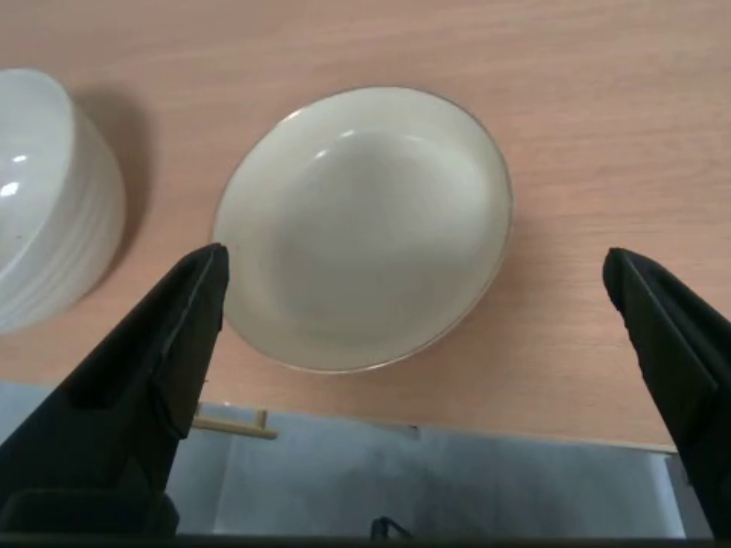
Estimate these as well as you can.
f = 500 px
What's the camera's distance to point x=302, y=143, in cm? 27.4 cm or so.
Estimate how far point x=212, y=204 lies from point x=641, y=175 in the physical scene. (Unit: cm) ~22.9 cm
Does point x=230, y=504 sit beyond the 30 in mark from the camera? Yep.
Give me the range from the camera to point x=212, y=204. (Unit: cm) Estimated at 29.6 cm.
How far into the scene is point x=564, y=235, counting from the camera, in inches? Its depth is about 8.9 in.
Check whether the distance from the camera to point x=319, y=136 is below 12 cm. Nope.
